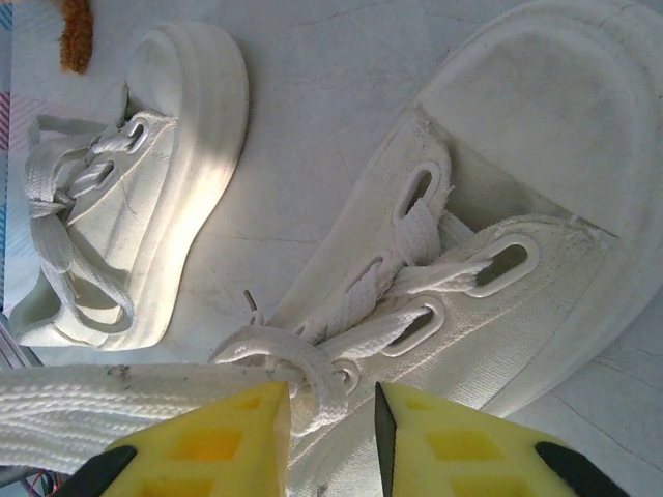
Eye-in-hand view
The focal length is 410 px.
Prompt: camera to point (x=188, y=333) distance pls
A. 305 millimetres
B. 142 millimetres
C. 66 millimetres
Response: A.

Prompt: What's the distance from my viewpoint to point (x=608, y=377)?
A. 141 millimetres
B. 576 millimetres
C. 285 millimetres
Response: A.

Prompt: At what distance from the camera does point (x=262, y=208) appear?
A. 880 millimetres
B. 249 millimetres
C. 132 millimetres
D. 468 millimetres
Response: B.

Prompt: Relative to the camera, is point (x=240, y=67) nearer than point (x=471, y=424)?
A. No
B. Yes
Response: A.

